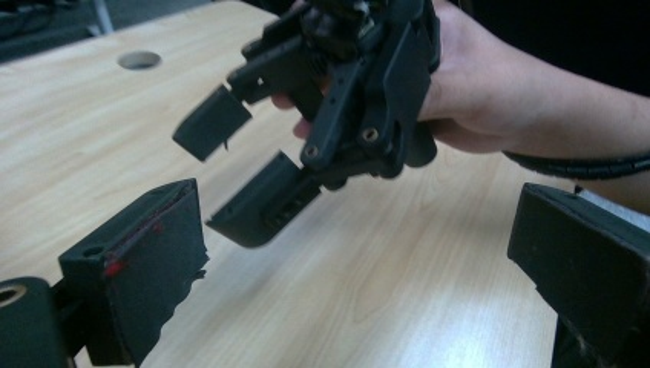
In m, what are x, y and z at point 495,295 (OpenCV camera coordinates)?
(0.133, 0.086, 0.258)

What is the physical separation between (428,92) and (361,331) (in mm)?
161

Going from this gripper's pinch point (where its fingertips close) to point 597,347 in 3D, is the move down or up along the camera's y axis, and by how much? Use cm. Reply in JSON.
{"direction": "down", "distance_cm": 2.6}

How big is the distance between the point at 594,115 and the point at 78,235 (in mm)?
346

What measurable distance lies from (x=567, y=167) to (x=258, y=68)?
195 millimetres

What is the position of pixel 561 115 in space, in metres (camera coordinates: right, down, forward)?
(0.128, -0.037, 0.178)

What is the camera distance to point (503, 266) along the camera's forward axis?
27.7 cm

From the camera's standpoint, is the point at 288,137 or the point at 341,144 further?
the point at 288,137

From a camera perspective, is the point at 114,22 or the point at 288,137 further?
the point at 114,22

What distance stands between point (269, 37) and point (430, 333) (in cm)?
21.7

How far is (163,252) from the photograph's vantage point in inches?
2.58

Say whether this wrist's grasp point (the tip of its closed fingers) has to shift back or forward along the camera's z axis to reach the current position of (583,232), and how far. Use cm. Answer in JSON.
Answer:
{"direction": "back", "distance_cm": 4.3}

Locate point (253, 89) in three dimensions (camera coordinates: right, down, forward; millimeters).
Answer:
(-40, -53, 185)

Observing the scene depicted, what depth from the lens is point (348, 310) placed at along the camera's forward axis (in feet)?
0.77

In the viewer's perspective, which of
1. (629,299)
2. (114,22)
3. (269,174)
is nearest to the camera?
(629,299)

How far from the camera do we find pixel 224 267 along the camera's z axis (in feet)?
0.80

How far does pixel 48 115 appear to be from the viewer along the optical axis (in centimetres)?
32.8

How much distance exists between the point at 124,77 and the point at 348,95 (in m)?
0.37

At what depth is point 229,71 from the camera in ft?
1.41

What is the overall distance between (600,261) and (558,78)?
147mm

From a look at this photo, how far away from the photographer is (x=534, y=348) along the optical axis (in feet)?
0.76

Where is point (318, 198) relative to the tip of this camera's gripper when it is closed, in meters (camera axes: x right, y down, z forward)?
(-0.016, 0.005, 0.187)

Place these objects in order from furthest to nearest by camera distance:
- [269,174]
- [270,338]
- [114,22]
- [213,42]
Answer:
[114,22]
[213,42]
[270,338]
[269,174]

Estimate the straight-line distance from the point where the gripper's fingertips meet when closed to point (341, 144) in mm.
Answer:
25

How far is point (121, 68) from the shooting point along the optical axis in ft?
1.32

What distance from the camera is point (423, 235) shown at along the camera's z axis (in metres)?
0.29

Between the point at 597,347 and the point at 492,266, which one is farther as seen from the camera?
the point at 492,266
